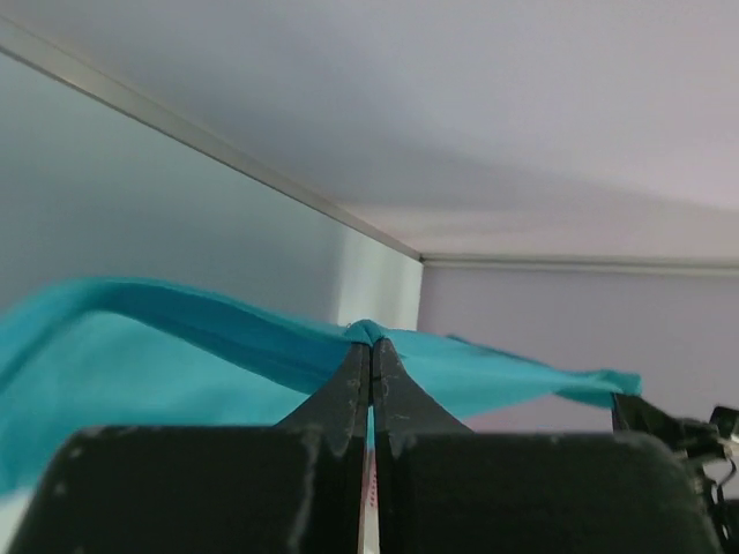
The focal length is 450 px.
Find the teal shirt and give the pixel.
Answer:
(173,369)

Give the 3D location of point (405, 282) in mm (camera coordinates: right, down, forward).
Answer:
(72, 3, 1006)

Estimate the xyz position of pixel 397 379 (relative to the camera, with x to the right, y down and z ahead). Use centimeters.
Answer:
(0.5, 2.1, 9.7)

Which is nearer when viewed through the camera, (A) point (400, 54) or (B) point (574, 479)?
(B) point (574, 479)

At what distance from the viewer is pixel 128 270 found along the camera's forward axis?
42.7cm

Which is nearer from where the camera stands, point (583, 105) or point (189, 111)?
point (583, 105)

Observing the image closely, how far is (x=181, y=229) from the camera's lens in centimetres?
47.8

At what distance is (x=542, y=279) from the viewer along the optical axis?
973 millimetres

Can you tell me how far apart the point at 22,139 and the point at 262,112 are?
7.95 inches

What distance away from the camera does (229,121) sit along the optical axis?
48.2 cm

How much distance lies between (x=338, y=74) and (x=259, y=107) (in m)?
0.111

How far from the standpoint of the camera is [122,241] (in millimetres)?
420

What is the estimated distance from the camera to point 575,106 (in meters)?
0.381

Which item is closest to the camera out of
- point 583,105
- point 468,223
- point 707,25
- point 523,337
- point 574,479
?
point 574,479

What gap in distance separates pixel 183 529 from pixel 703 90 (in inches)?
17.12

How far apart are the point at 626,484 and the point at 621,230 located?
0.809m

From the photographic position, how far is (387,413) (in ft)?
0.259

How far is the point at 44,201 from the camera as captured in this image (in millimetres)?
359
